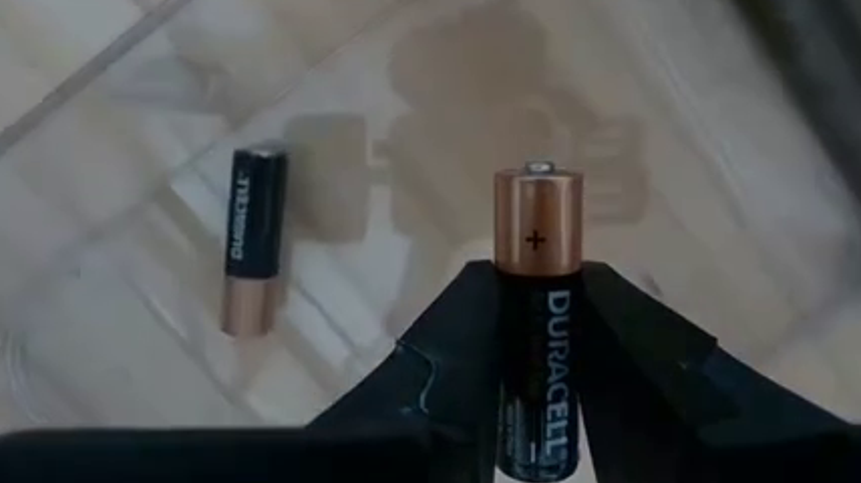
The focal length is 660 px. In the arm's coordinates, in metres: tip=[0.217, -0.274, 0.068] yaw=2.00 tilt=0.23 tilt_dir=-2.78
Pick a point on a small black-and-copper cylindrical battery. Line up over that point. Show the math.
Small black-and-copper cylindrical battery: pixel (538, 188)
Spot straight below the gripper: (528, 290)
Gap right in the picture ≈ 0.000 m
Gap up in the picture ≈ 0.020 m
Picture right, in the arm's axes = (cos(yaw), sin(yaw)) = (cos(2.00), sin(2.00)) = (-0.416, 0.909)
Picture up, in the arm's axes = (-sin(yaw), cos(yaw)) = (-0.909, -0.416)
Move = gap right * picture right + gap up * picture up = 0.000 * (-0.416, 0.909) + 0.020 * (-0.909, -0.416) = (-0.018, -0.008) m
New position = tip + move = (0.217, -0.274) + (-0.018, -0.008) = (0.199, -0.282) m
Length of the move = sqrt((-0.018)^2 + (-0.008)^2) = 0.01970 m
Lined up before moving (within 0.02 m)? 0.01970 < 0.02, so yes
